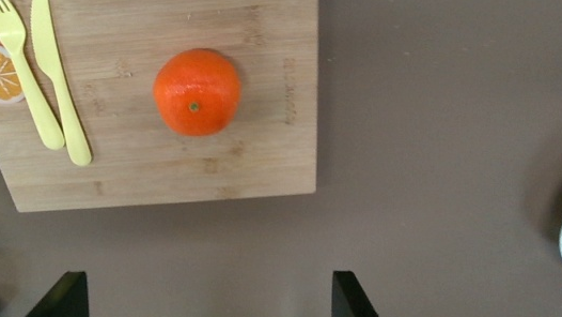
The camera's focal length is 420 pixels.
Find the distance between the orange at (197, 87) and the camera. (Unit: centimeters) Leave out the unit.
33.2
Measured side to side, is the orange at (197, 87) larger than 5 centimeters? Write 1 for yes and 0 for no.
1
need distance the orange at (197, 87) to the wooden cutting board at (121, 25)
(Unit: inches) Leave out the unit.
3.8
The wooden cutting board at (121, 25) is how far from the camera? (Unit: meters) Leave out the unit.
0.363
